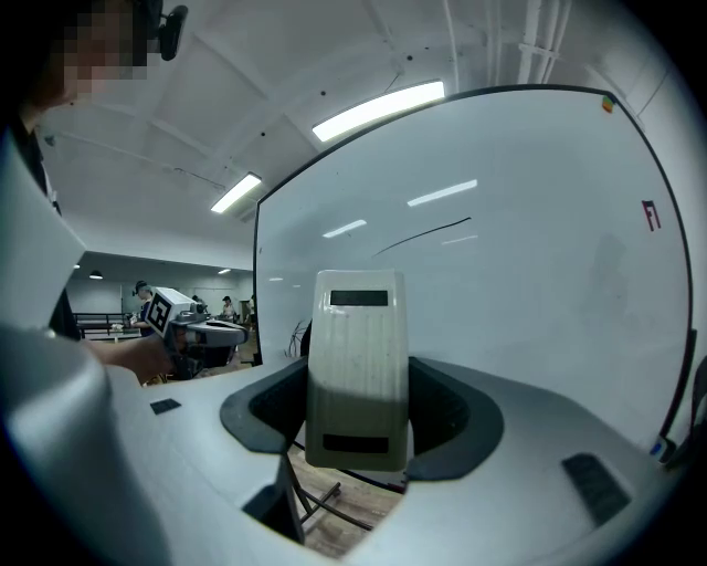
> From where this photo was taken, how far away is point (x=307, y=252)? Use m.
0.411m
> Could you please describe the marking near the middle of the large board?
It is a single thin, dark, slightly curved line.
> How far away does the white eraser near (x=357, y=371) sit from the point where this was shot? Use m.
0.076m
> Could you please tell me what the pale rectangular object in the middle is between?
The dark gripper jaws
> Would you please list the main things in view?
In view are a gripper holding a pale rectangular object, a large whiteboard, ceiling lights, a person at the left edge, and other people and equipment in the background.
